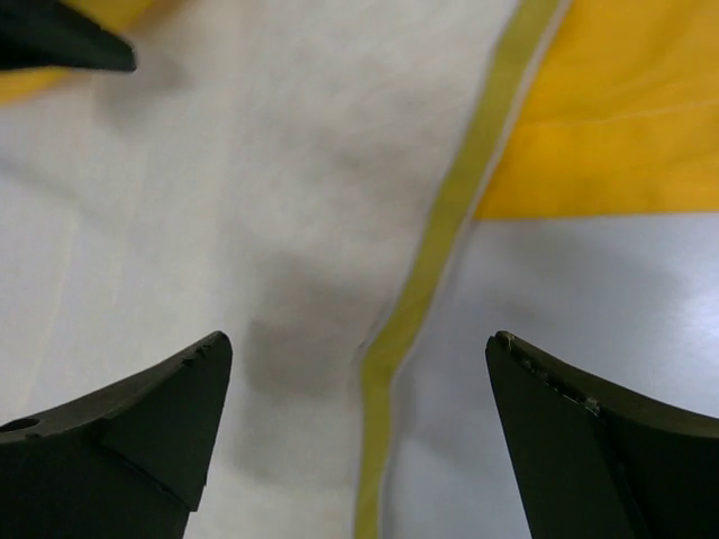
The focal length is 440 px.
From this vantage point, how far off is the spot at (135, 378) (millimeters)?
Estimated at 102 mm.
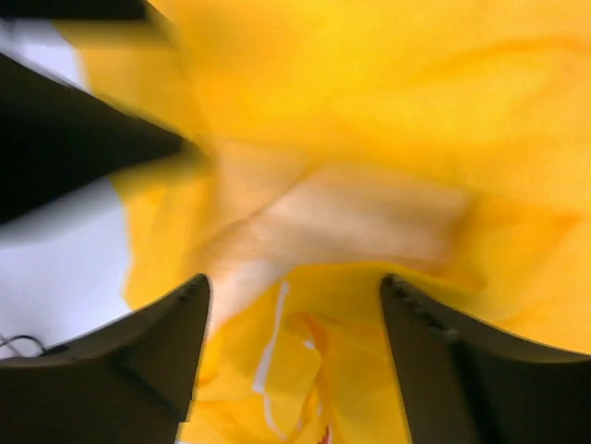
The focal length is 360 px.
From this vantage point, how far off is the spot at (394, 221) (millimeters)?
Estimated at 196 mm.
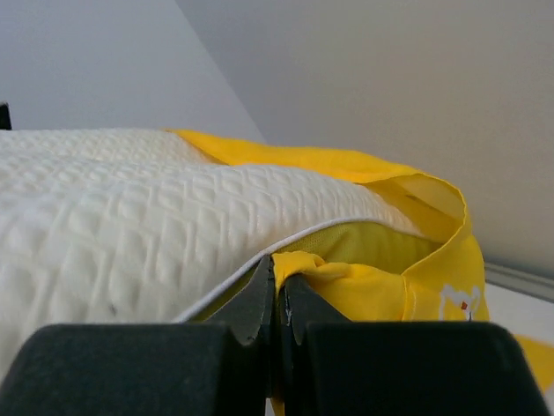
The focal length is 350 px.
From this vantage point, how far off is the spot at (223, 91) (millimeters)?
Estimated at 862 mm.
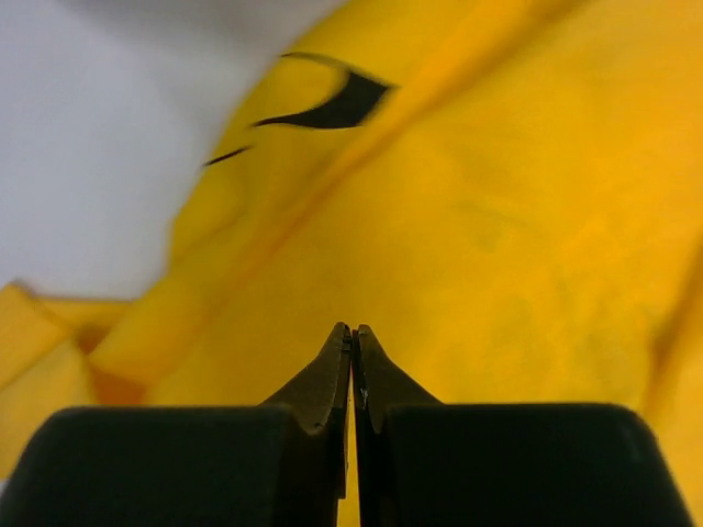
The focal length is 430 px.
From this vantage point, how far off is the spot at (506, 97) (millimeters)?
Estimated at 168 mm.
